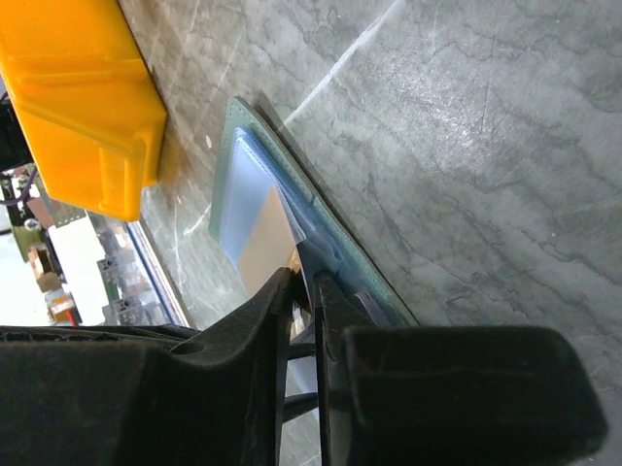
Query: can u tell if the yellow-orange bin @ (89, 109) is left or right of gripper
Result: left
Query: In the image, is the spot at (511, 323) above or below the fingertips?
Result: below
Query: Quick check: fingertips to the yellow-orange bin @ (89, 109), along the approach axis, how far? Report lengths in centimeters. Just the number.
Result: 11.1
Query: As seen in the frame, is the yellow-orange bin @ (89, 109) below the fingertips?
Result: no
